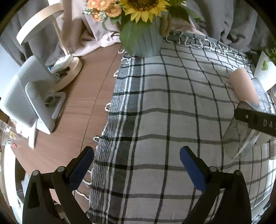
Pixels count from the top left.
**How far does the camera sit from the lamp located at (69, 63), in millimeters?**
306 millimeters.

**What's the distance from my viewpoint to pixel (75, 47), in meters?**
0.371 meters.

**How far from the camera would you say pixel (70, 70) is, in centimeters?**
29.3 centimeters.

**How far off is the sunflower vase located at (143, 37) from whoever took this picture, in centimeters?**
23.0 centimeters.

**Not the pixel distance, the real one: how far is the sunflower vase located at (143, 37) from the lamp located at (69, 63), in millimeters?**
287 millimeters.

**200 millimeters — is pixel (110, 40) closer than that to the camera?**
No.

